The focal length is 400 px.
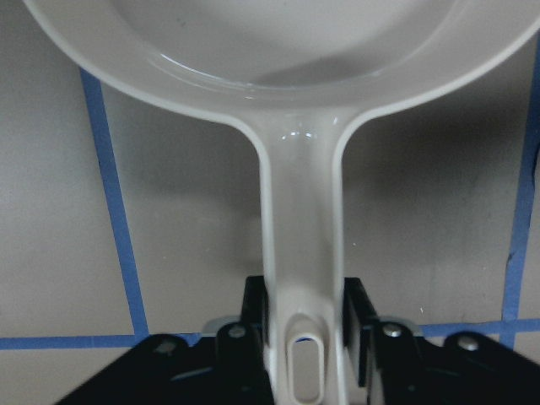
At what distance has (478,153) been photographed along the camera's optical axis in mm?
218

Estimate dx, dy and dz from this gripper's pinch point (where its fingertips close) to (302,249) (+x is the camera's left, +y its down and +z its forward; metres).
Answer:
(0.001, -0.019, 0.004)

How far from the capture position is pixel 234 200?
230 millimetres

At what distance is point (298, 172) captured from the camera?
0.535 ft

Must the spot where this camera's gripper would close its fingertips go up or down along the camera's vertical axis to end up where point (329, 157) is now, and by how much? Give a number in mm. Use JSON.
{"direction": "up", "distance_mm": 56}

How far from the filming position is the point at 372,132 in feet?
0.710

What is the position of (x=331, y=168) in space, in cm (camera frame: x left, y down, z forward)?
(-2.2, -1.3, 15.8)

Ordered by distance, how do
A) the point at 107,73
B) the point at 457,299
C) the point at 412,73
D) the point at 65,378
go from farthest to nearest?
the point at 65,378
the point at 457,299
the point at 412,73
the point at 107,73

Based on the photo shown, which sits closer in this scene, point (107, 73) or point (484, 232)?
point (107, 73)

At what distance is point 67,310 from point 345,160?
202 mm

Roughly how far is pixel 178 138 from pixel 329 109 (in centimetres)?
9.8

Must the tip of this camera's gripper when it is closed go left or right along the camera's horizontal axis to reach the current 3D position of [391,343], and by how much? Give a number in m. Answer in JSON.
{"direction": "right", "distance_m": 0.019}

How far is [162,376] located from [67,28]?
13.5cm

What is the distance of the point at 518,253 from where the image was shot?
0.773 feet

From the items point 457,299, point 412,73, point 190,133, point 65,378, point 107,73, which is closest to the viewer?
point 107,73

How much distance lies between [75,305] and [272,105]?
0.188 meters

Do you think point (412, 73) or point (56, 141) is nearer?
point (412, 73)

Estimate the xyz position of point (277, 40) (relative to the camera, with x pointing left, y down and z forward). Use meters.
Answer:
(0.000, -0.080, 0.196)

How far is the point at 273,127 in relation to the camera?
0.162 m

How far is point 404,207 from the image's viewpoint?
0.751 feet

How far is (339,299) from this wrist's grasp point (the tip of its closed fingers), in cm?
1.4

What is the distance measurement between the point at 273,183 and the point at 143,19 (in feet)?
0.349

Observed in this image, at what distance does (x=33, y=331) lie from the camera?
0.263m

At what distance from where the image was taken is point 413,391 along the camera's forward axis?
77 mm

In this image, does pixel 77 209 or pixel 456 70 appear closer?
pixel 456 70

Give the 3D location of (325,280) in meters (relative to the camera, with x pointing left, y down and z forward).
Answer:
(-0.020, 0.032, 0.160)
